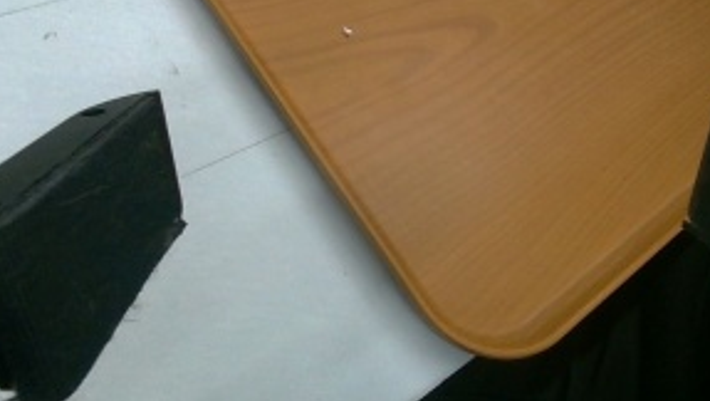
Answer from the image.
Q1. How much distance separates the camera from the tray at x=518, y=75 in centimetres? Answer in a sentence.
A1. The camera is separated from the tray at x=518, y=75 by 23.0 cm.

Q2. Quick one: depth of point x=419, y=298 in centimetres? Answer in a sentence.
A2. Point x=419, y=298 sits 17.5 cm from the camera.

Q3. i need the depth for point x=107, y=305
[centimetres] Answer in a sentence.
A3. In this image, the depth of point x=107, y=305 is roughly 7.7 cm.

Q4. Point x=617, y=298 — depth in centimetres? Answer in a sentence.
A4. From the lens, point x=617, y=298 is about 19.6 cm away.

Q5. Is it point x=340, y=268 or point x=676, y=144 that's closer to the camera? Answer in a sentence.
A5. From the camera's viewpoint, the closer of point x=340, y=268 and point x=676, y=144 is point x=340, y=268.

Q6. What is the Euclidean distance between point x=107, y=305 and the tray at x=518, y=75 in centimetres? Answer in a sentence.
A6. Going straight from point x=107, y=305 to the tray at x=518, y=75 covers 19.9 cm.

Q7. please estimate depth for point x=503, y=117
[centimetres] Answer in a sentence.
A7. Measured from the camera, point x=503, y=117 is 22.1 cm away.

